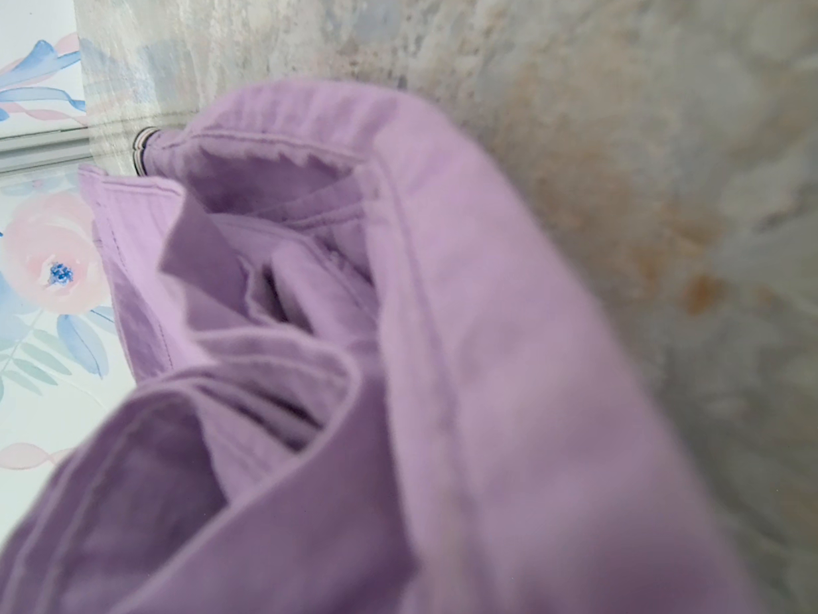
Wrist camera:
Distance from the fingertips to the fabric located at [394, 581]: 3.3 centimeters.
